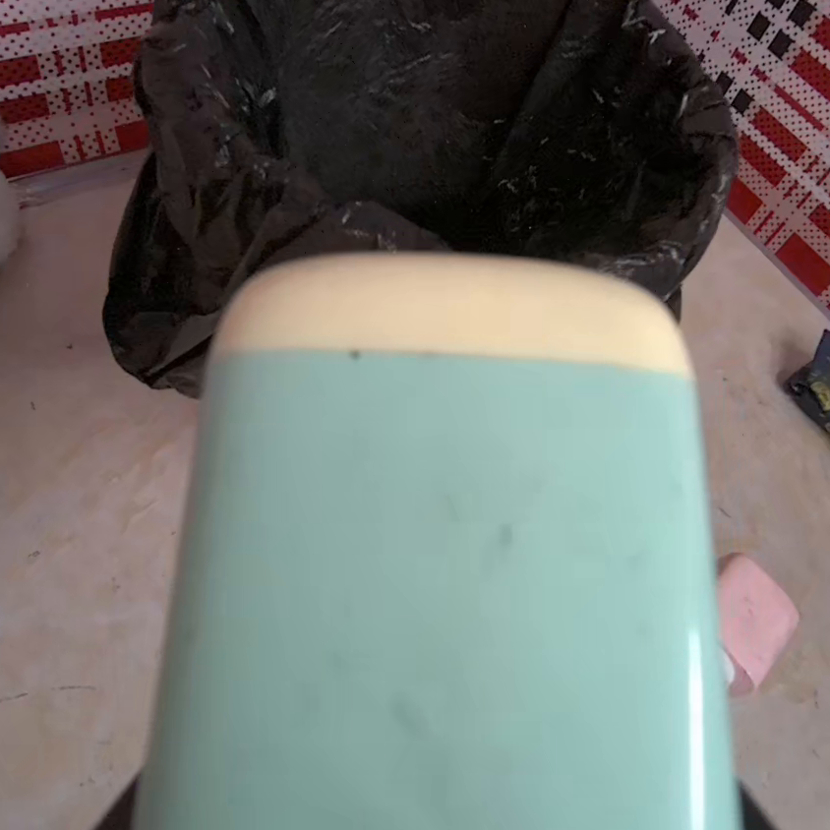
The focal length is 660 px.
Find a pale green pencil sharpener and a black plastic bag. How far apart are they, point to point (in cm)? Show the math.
Pale green pencil sharpener: at (439, 757), depth ≈ 5.4 cm
Black plastic bag: at (406, 81), depth ≈ 38.4 cm
Gap in the image plane ≈ 17.8 cm
Depth gap = 38.4 − 5.4 = 33.0 cm
Straight-line distance = √(gap in the image plane² + depth gap²) = √(17.8² + 33.0²) = 37.5 cm
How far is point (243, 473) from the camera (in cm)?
6.0
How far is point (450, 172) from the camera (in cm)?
42.2
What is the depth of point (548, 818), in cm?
5.3
